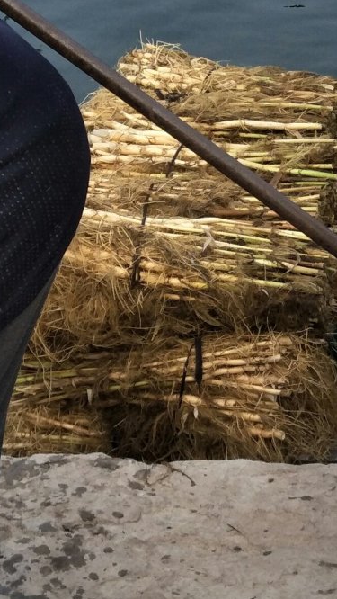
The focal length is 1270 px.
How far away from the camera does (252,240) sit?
4.05 metres

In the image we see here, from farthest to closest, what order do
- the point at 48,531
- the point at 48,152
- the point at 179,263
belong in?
the point at 179,263, the point at 48,531, the point at 48,152

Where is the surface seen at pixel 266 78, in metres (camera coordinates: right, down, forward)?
(0.37, -0.83, 4.80)

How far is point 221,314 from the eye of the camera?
4071 millimetres

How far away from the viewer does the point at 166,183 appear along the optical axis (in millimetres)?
4293

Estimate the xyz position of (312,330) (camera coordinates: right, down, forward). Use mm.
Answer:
(469, 101, 4136)

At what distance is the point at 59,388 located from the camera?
14.0 ft

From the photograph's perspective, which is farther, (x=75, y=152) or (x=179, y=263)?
(x=179, y=263)

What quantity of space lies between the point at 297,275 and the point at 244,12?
20.6 feet

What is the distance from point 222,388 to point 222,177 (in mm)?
718

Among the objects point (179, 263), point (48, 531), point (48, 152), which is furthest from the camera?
point (179, 263)

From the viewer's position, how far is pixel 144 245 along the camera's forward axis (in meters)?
4.05

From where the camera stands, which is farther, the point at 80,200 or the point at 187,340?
the point at 187,340

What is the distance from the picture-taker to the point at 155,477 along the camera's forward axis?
10.9 feet

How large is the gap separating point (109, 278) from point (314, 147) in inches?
33.9

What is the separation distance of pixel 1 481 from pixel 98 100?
1.98 m

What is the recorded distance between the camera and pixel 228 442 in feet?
13.5

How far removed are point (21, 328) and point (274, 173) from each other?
2.33m

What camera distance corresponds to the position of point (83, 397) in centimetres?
427

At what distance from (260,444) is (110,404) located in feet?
1.78

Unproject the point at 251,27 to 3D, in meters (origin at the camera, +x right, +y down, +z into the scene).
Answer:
(0.63, -2.05, 9.67)

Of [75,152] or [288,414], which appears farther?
[288,414]

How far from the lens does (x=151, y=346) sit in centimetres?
412
